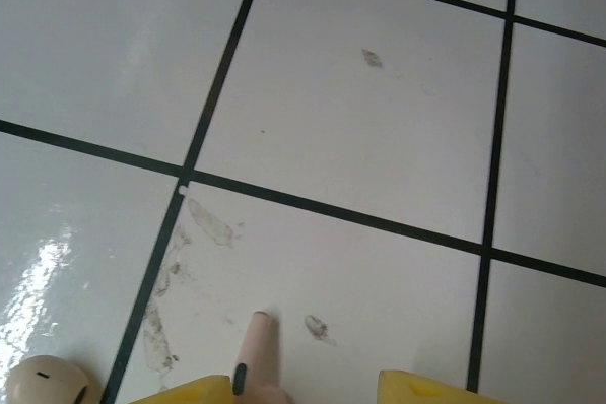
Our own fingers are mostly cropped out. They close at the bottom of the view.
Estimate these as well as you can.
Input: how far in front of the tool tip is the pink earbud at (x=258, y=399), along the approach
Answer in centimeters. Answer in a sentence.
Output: The fingertips would come level with the pink earbud at (x=258, y=399) after a forward move of 0.8 cm.
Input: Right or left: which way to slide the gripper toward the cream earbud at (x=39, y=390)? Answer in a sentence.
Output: From the hand's current position, the cream earbud at (x=39, y=390) is to the left.
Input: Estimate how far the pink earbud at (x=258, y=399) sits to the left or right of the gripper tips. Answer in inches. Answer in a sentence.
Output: The lateral shift required before the jaws line up with the pink earbud at (x=258, y=399) is 0.5 in left.
